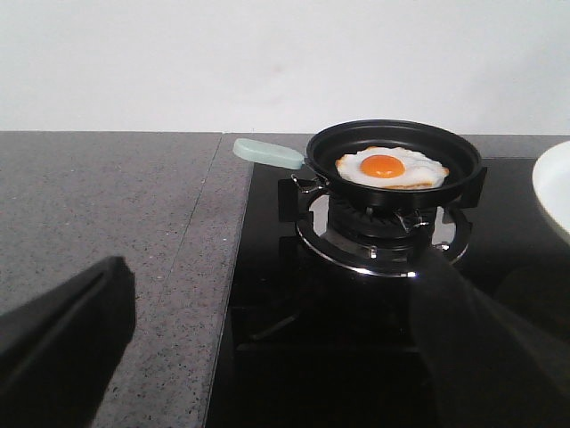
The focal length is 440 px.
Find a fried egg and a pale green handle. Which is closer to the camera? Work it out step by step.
Fried egg: at (375, 167), depth ≈ 42.8 cm
Pale green handle: at (260, 152), depth ≈ 36.6 cm
Depths: 36.6 < 42.8
Answer: pale green handle
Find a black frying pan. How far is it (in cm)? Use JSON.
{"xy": [446, 147], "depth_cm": 46.2}
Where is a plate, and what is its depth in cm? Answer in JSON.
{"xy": [550, 171], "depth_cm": 37.3}
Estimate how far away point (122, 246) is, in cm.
44.1
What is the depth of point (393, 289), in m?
0.383
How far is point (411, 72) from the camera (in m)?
0.659
